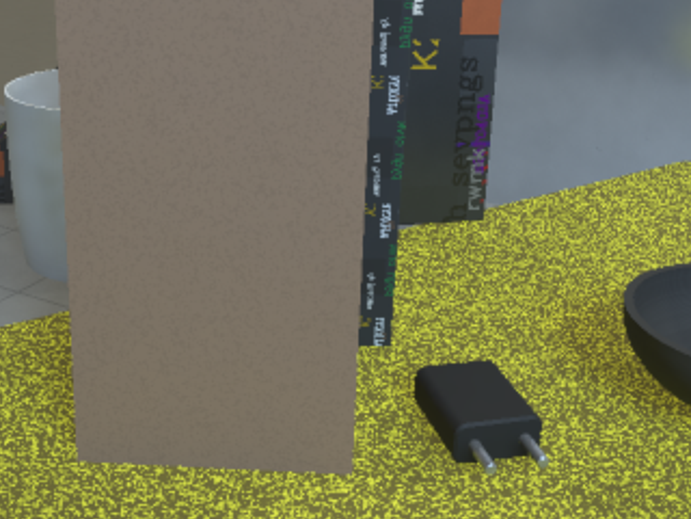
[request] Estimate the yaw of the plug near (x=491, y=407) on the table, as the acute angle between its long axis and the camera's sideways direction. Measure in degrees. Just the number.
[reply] 74
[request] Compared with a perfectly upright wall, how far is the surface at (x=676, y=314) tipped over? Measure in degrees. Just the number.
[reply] 36
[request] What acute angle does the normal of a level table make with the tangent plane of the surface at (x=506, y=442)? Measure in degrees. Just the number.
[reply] 0
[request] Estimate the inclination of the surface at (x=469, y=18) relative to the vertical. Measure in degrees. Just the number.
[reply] 0
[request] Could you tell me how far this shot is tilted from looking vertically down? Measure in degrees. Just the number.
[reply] 67
